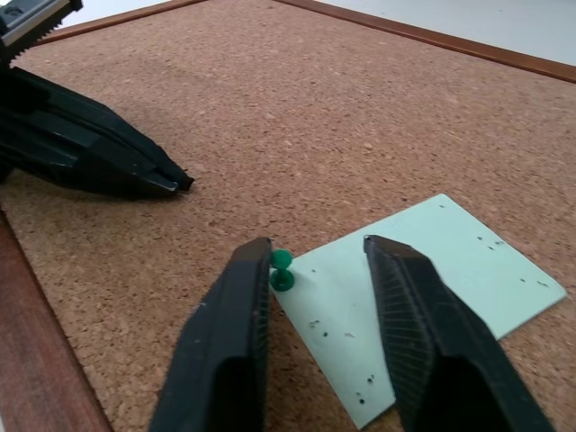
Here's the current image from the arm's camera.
viewer distance to the pale green note seen at (468,270): 10.7 centimetres
viewer distance to the green pushpin seen at (280,269): 10.4 centimetres
viewer distance to the spot at (297,65): 21.6 centimetres
